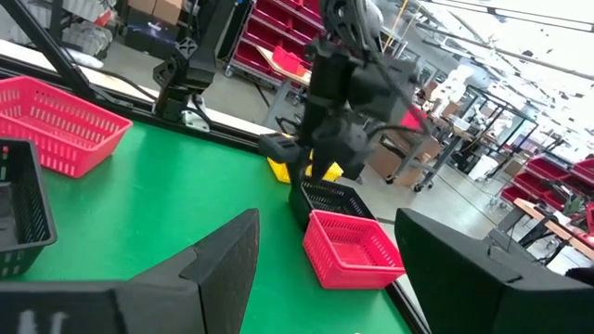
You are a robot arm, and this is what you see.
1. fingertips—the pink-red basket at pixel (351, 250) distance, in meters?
0.44 m
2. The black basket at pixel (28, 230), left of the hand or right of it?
left
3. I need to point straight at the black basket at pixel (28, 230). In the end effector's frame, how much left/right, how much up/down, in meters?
left: 0.26 m, down: 0.09 m
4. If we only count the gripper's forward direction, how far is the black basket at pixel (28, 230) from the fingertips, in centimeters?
14 cm
